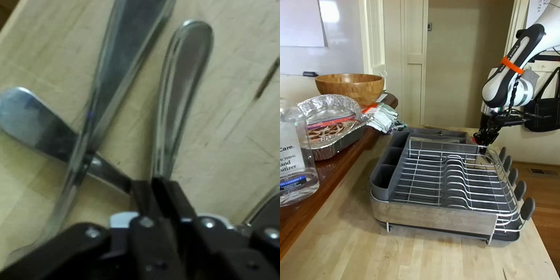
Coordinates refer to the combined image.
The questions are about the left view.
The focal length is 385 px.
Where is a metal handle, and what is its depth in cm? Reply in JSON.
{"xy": [179, 86], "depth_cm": 15.9}
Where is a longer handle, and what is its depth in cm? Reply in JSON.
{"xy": [119, 64], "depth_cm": 15.5}
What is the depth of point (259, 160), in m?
0.18
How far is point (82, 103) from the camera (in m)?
0.17
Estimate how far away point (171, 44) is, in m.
0.16
